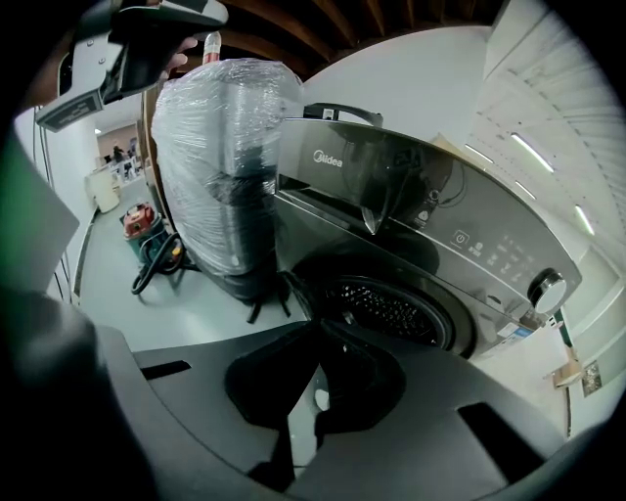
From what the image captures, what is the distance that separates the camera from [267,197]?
56.0 cm

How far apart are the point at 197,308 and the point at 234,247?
538mm

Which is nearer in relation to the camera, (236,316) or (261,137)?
(261,137)

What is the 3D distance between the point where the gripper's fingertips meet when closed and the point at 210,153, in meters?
0.532

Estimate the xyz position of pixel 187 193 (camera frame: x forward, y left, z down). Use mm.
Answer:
(435, 490, -211)

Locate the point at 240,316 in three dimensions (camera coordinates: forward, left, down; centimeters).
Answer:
(72.6, 42.4, 37.6)

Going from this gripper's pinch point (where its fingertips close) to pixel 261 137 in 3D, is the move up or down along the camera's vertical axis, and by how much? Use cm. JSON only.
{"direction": "up", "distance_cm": 42.0}

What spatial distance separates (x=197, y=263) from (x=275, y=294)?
1.809 feet

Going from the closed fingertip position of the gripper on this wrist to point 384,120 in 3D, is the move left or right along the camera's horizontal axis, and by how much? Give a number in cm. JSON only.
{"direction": "right", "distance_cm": 61.0}

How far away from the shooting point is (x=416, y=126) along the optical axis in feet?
2.940

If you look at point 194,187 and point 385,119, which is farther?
point 385,119

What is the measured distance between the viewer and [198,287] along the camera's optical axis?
2.579ft

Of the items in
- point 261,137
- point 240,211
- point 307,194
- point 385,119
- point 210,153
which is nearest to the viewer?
point 307,194

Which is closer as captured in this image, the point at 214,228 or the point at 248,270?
the point at 214,228

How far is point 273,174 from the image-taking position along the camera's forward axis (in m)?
0.533

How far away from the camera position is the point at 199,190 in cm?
41.4

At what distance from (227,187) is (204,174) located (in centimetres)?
9.0

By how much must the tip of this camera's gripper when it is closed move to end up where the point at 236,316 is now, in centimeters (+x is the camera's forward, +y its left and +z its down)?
(61.5, 44.0, 32.4)

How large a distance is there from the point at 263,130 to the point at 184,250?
975 mm

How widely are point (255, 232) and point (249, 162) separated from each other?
274 millimetres

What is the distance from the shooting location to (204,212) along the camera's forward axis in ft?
1.518

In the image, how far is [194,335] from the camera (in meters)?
0.601

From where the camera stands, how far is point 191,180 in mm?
398

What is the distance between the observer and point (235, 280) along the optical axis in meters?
0.664

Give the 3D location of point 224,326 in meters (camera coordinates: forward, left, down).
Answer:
(0.673, 0.500, 0.421)

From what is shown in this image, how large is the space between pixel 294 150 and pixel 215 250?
0.568 metres

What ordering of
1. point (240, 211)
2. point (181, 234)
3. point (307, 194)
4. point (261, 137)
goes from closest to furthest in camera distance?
point (307, 194) → point (261, 137) → point (240, 211) → point (181, 234)
